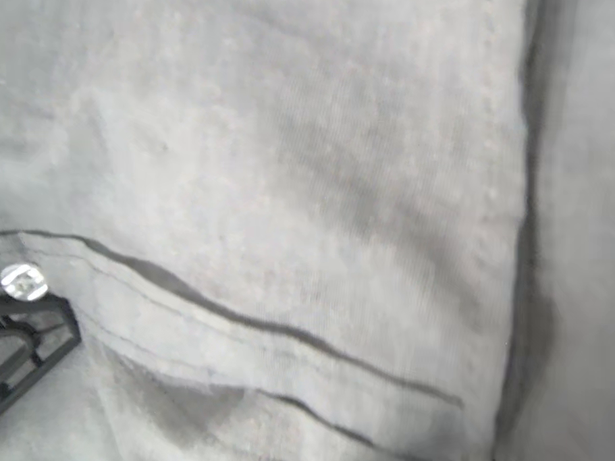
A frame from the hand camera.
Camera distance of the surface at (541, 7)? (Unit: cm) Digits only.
7.2

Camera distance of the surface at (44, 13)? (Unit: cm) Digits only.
14.4

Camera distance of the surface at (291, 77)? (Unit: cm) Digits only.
9.4

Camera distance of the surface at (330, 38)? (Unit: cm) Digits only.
9.0

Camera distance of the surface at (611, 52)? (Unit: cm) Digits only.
6.7

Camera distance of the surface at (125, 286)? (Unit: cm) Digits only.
13.7

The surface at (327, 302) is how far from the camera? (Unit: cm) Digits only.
9.8

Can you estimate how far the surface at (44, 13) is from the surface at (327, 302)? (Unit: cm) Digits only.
11.2

